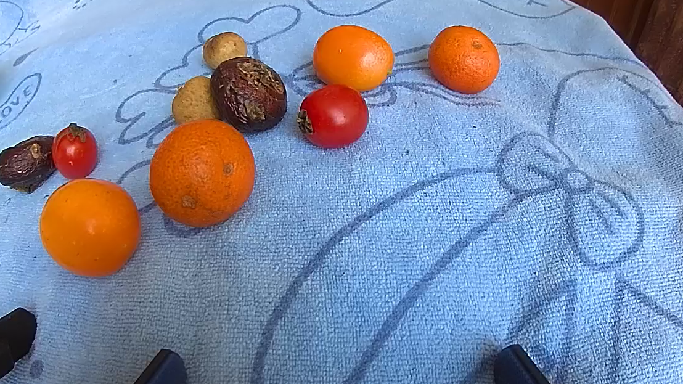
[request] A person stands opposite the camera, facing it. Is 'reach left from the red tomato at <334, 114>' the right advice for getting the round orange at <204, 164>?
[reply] no
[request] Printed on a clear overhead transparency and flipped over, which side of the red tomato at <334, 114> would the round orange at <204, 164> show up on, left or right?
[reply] right
